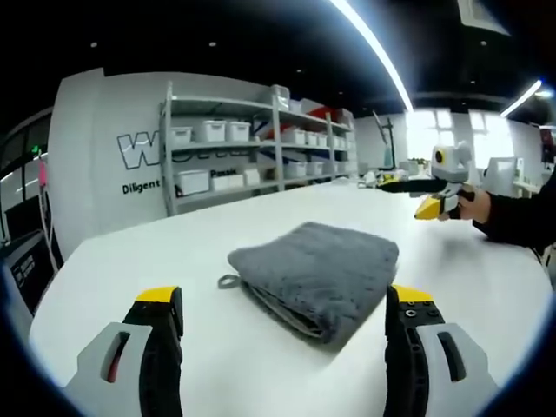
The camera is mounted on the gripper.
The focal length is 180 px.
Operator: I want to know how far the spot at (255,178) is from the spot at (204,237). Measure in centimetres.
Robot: 226.9 centimetres.
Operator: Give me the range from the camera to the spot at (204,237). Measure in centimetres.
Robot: 44.3 centimetres.
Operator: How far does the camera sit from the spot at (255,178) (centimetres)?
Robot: 264.9 centimetres.
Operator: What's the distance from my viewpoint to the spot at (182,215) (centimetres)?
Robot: 71.3 centimetres.
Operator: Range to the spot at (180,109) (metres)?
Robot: 1.777 metres.
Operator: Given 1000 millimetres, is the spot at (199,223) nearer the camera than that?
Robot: Yes.
